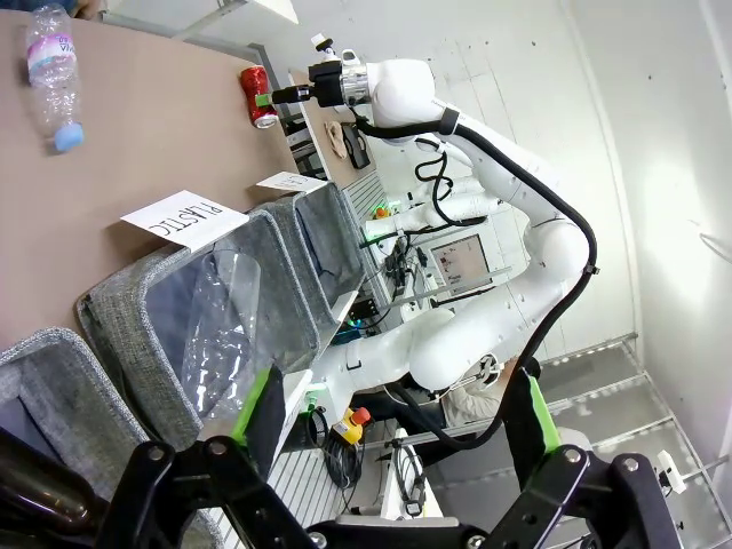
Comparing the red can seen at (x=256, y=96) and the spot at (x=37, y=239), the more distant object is the red can seen at (x=256, y=96).
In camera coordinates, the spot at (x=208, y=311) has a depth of 51.6 cm.
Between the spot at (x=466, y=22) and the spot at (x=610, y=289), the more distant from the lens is the spot at (x=610, y=289).
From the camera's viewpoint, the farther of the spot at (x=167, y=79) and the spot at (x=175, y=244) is the spot at (x=167, y=79).
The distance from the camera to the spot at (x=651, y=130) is 228.8 cm.
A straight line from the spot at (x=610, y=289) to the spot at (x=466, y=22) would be 271.1 cm long.
